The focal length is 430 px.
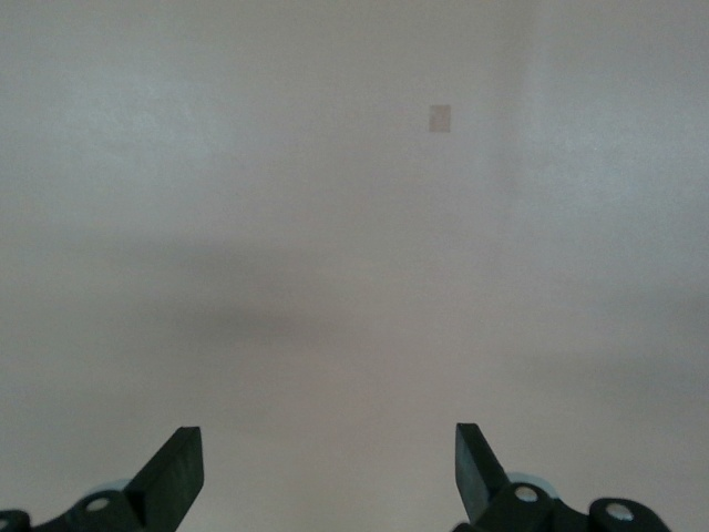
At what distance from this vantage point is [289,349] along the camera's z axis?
1.765ft

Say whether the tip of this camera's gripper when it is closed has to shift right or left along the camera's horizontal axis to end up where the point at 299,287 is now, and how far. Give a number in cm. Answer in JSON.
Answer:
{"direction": "left", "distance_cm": 6.1}

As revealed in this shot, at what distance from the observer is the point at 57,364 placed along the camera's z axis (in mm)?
567

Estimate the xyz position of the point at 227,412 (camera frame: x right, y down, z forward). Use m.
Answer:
(-0.170, 0.185, 0.558)

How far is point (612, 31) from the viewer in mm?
451

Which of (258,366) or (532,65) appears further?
(258,366)

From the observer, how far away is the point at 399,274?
512 mm

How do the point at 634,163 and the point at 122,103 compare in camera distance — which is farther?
the point at 122,103

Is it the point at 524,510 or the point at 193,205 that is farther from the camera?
the point at 193,205

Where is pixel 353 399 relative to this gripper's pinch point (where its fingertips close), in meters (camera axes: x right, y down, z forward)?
(0.005, 0.100, 0.377)

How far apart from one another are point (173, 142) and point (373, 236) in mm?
264

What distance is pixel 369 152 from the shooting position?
1.615ft

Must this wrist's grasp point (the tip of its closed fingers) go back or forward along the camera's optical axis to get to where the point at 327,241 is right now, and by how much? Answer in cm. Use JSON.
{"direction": "forward", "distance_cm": 34.8}

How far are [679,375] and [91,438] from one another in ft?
2.478

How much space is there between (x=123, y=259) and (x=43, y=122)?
18.9cm

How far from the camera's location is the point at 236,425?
56.0cm

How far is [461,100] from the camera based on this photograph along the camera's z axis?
0.475 meters

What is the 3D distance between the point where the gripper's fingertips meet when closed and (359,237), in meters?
0.359

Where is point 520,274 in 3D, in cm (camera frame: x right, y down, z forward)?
(18.9, 0.4, 50.0)

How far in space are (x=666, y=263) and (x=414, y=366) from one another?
0.311m

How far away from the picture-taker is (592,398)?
20.31 inches

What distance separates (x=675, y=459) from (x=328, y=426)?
1.400 ft

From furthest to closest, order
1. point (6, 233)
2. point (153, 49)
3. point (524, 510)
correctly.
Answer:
1. point (6, 233)
2. point (153, 49)
3. point (524, 510)

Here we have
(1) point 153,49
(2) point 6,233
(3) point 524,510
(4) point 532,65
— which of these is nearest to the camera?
(3) point 524,510

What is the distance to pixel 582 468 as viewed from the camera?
531mm

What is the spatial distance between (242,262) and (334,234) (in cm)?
11.9

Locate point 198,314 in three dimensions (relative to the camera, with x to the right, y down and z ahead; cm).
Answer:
(-20.1, 5.5, 54.0)
